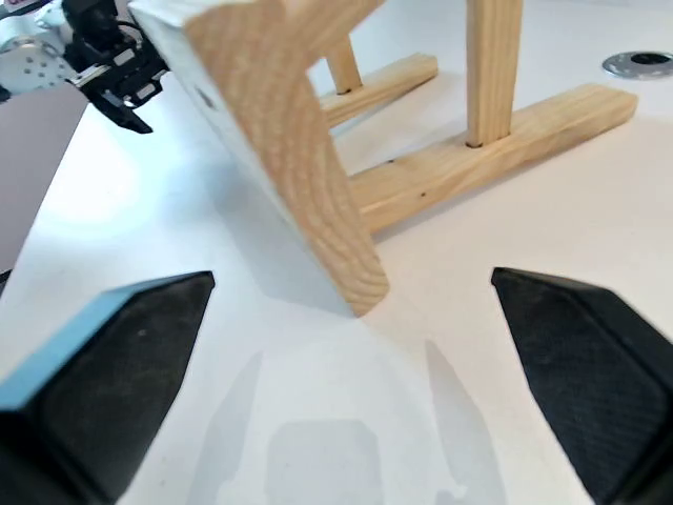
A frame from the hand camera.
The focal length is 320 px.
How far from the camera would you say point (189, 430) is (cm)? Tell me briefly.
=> Point (189, 430) sits 15.0 cm from the camera.
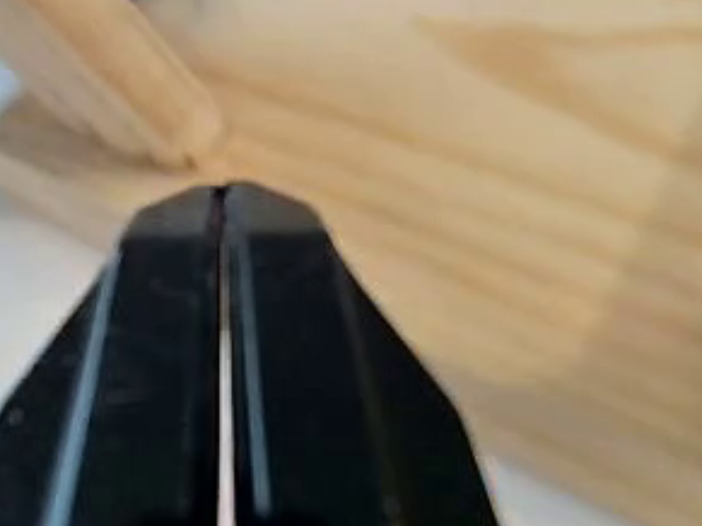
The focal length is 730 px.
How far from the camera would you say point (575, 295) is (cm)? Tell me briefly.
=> Point (575, 295) sits 16.7 cm from the camera.
